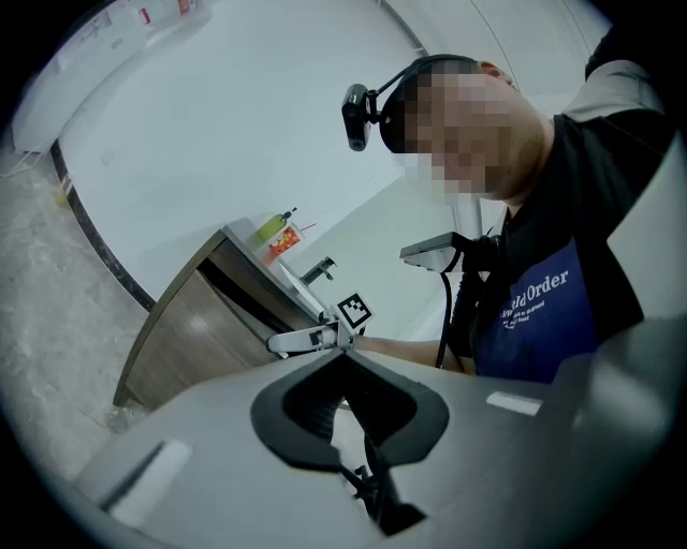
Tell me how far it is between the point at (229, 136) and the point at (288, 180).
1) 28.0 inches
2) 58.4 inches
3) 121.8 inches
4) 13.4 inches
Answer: 4)
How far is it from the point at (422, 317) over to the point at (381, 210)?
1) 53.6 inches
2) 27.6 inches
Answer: 1)
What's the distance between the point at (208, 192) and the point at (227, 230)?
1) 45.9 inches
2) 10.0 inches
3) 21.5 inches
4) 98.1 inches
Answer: 3)
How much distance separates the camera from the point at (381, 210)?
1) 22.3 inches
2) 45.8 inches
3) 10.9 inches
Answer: 2)
